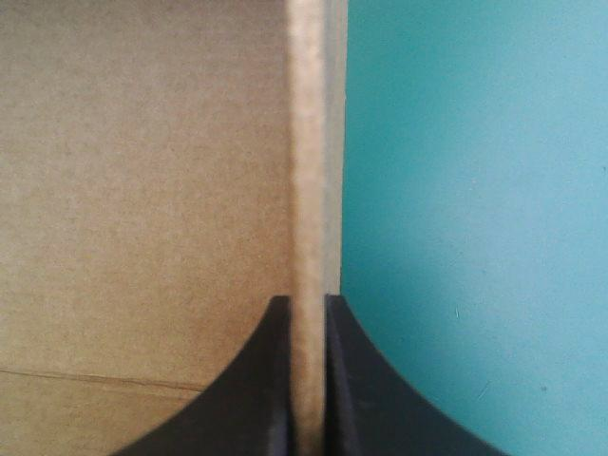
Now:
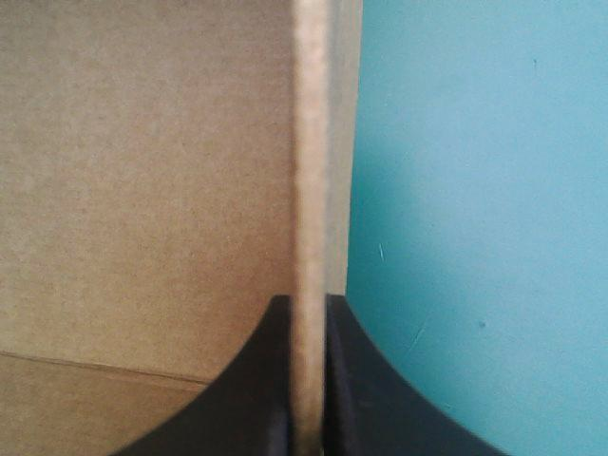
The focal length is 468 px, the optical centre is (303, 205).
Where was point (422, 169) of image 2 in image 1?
[491, 242]
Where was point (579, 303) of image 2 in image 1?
out of view
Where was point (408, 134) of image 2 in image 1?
[480, 211]
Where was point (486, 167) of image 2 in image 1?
[549, 246]
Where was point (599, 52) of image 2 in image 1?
out of view
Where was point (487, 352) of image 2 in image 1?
[542, 410]
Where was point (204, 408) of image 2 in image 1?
on the gripper
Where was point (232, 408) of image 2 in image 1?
on the gripper
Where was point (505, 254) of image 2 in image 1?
[563, 323]
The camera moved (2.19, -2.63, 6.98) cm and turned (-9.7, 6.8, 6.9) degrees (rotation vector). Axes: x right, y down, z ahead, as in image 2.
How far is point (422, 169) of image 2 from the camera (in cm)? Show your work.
Same point in image 1: (491, 242)
Lens distortion: small
With the camera's turn undone = (491, 242) rotated by (9.7, -6.8, -6.9) degrees = (428, 144)
Disparity in y = 144 - 169 = -25 px
Pixels from centre = 144 - 205 = -61 px
Depth = (focal length × move down - pixels from centre × move ahead) / disparity = (468 × (-2.63) - (-61) × 6.98) / (-25) = (-1230.84 - (-425.78)) / (-25) = -805.06 / (-25) = 32.2 cm
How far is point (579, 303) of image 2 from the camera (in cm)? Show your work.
Same point in image 1: out of view, so can't triangulate
Depth ≈ 28.6 cm
